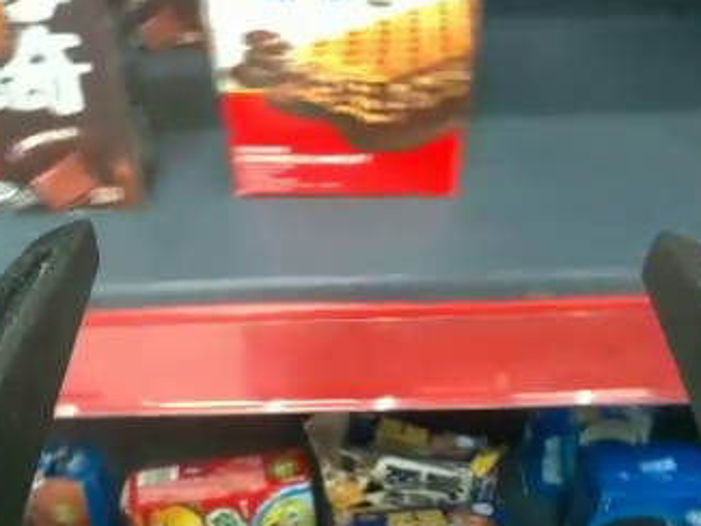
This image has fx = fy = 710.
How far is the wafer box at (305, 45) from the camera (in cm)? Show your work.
Real span ≈ 9.8 cm
Endpoints: (212, 45), (473, 45)
Span in the image = 473 − 212 = 261 px
Distance = focal length × real span / span in the image = 710 × 9.8 / 261 = 26.7 cm
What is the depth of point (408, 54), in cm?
26.8
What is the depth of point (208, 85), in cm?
41.1
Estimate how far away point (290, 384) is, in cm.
27.2
